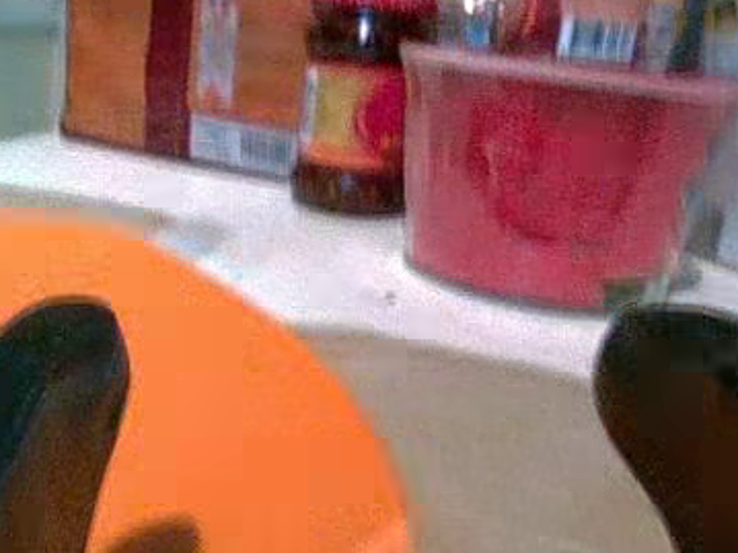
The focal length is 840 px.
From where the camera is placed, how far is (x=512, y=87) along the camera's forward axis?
0.895ft

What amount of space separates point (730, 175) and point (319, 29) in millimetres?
200

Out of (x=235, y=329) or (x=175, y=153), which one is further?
(x=175, y=153)

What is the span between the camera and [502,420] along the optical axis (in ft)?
0.68

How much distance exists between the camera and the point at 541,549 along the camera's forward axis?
0.511ft

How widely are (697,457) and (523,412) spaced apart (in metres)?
0.13

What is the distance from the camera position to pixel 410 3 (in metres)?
0.38

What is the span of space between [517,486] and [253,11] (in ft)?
1.07

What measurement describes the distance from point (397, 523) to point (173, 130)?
376 millimetres

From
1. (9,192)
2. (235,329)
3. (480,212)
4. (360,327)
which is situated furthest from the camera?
(9,192)

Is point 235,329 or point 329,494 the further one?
point 235,329

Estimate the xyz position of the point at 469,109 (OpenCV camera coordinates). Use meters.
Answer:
(0.034, -0.057, 0.286)

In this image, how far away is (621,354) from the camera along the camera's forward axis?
98 millimetres

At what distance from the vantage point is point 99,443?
8.9 cm

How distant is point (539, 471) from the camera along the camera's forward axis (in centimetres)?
18.5

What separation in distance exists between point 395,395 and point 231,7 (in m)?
0.29

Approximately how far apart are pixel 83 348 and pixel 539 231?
0.736 feet

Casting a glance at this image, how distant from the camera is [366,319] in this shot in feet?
0.90

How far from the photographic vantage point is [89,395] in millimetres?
85

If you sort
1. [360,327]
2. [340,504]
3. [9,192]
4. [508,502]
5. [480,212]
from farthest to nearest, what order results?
[9,192] → [480,212] → [360,327] → [508,502] → [340,504]

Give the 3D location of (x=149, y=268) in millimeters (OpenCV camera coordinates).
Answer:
(-65, -2, 239)

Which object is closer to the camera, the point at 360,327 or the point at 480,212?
the point at 360,327

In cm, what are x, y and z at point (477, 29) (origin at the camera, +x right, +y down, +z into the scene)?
(5.3, -12.2, 41.3)
